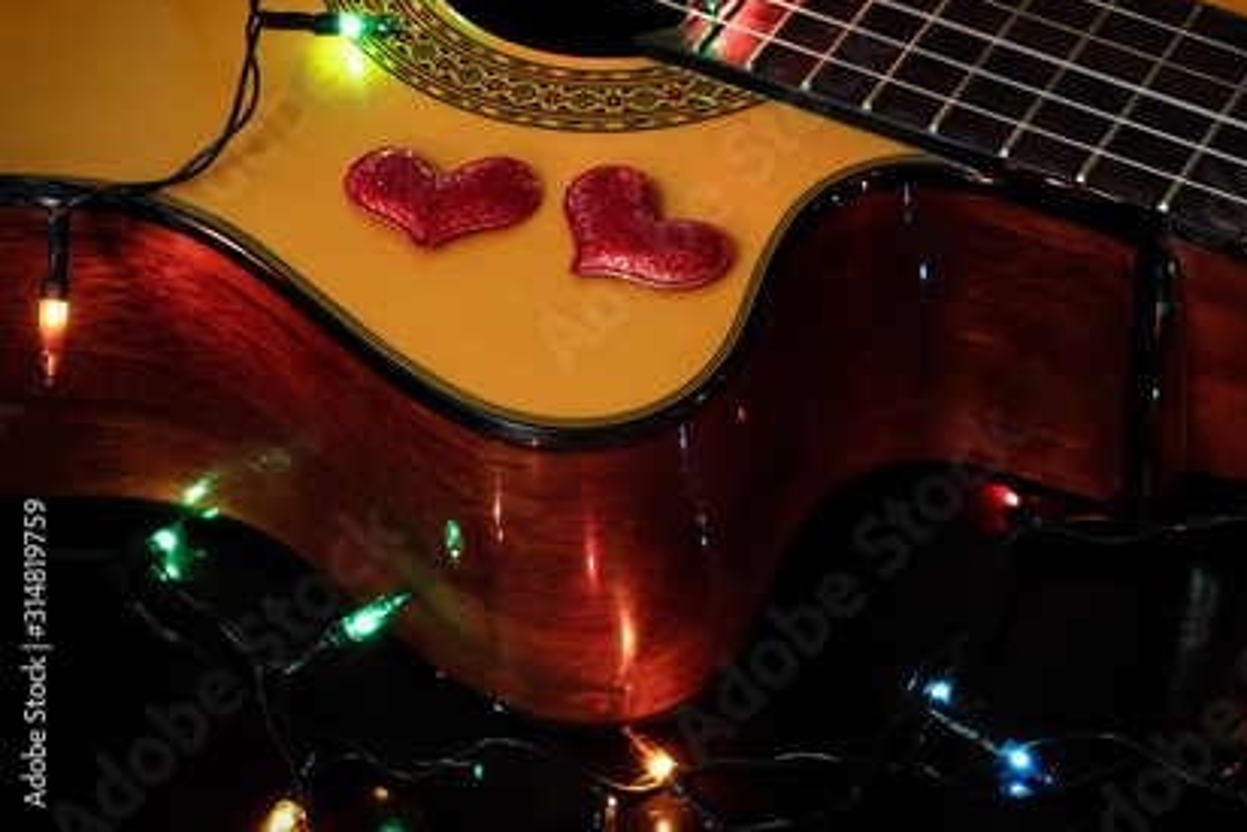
Operator: Figure out the length of the red glitter heart at (443,195). Report lengths in cm.
Robot: 4.3
Operator: I'd like to know the distance between the string light at (55,298) and the red glitter heart at (443,195). Report lengths in cm.
Robot: 8.9
Operator: What distance separates the red glitter heart at (443,195) from the camera? Report lengths in cm.
Robot: 58.6
Operator: Work out how far the string light at (55,298) is from the camera's viewpoint. Report lengths in cm.
Robot: 58.9
Operator: How far off is the fret wire at (924,19) from whoever took this picture? Report lengths in cm.
Robot: 61.4
